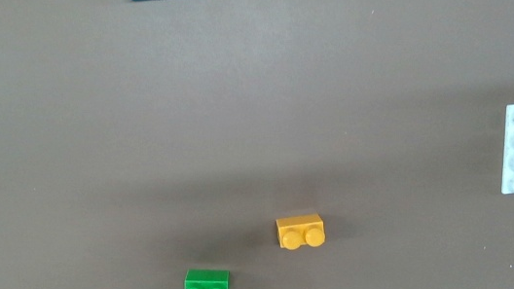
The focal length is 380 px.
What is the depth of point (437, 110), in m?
0.518
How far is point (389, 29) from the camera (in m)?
0.495
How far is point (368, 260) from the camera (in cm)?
56.9
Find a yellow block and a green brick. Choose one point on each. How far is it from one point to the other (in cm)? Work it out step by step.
Yellow block: pixel (300, 231), depth ≈ 52.0 cm
Green brick: pixel (208, 285), depth ≈ 54.1 cm
Difference across the image ≈ 15.1 cm
Depth difference = 54.1 - 52.0 = 2.1 cm
Total distance = √(difference across the image² + depth difference²) = √(15.1² + 2.1²) = 15.2 cm
